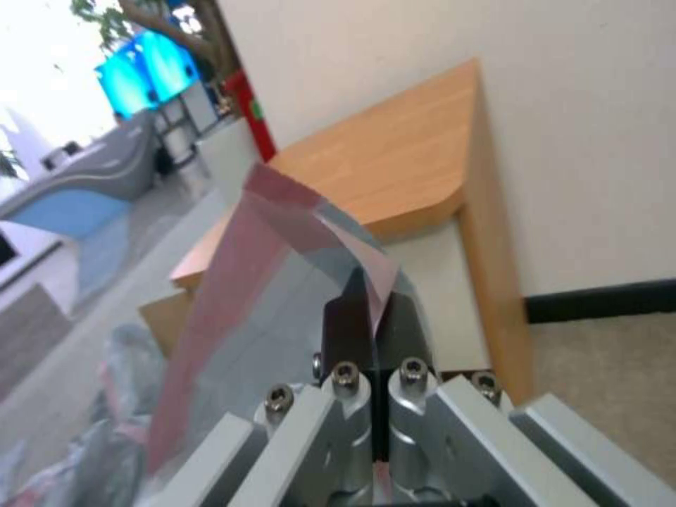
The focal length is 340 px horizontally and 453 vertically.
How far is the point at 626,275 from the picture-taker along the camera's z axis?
65.9 cm

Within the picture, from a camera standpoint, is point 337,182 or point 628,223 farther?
point 628,223

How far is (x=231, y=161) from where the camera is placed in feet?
3.576

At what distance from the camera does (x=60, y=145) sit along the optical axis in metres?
4.070

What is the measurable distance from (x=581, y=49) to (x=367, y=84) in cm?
34.1

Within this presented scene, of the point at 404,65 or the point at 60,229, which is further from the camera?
the point at 60,229

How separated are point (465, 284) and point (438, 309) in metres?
0.039

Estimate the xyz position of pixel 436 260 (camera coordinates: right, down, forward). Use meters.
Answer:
(0.094, 0.005, 0.337)

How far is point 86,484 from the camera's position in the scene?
0.691 m

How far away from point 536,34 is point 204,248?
564mm

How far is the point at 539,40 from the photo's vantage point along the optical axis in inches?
21.02

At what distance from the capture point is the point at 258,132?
0.928 meters

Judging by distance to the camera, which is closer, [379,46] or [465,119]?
[465,119]

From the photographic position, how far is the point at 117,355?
102.4cm

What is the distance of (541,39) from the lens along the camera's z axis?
1.744 feet

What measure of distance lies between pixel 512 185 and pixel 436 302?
1.266 feet

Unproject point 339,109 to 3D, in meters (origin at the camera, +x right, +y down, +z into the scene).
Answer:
(-0.003, -0.216, 0.684)
